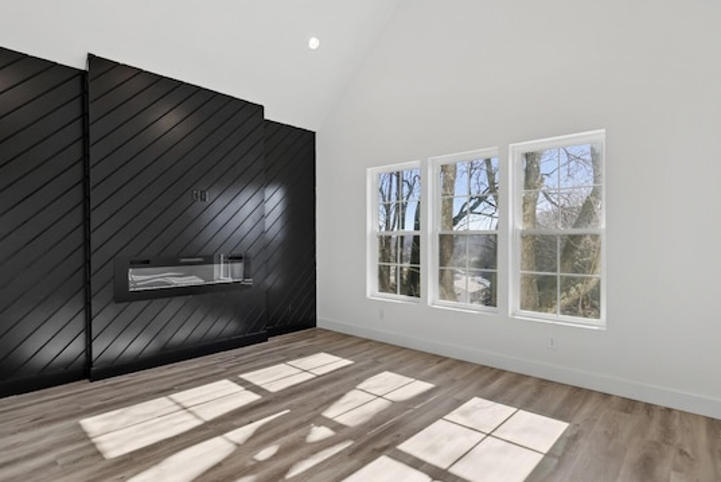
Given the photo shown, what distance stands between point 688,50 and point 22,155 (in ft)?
16.8

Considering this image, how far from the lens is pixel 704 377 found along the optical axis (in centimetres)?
278

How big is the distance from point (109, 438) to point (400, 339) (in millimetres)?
2952

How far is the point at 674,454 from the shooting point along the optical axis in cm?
227

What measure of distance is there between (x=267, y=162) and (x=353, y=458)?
148 inches

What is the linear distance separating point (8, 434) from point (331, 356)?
2547 mm

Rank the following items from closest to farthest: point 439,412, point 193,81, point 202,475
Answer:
point 202,475
point 439,412
point 193,81

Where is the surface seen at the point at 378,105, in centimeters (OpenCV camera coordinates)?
(23, -164, 494)

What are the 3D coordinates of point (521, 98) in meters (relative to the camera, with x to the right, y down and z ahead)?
(1.48, -1.30, 3.70)

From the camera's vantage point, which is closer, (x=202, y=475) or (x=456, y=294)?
(x=202, y=475)

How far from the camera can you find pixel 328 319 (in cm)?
556

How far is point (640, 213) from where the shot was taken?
9.99 feet

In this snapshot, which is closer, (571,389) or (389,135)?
(571,389)

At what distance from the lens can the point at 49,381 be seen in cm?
344

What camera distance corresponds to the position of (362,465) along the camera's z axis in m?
2.22

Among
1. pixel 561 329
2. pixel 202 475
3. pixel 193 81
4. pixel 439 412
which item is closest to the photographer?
pixel 202 475

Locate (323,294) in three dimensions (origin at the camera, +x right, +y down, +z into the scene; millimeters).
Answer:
(-505, 738, 5628)

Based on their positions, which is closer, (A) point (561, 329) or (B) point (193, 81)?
(A) point (561, 329)

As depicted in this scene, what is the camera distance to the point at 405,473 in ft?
7.01

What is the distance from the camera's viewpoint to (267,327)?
508 centimetres

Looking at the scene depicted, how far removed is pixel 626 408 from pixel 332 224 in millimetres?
3787

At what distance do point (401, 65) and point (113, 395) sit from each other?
4.29m

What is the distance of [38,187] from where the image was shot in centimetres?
341
